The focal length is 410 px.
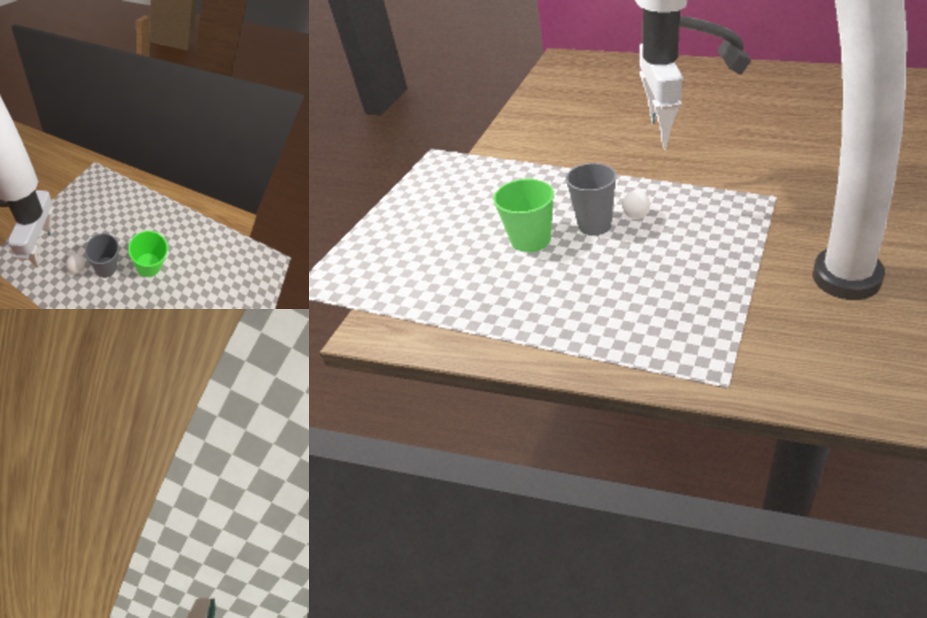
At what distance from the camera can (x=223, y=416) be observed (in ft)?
0.729

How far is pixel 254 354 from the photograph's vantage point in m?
0.201

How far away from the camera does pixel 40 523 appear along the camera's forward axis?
0.311m

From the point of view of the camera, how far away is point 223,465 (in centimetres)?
23.7

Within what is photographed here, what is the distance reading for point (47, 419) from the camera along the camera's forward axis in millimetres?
263

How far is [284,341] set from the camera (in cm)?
19.3

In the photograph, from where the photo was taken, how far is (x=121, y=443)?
0.254 m

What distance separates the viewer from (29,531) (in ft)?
1.050
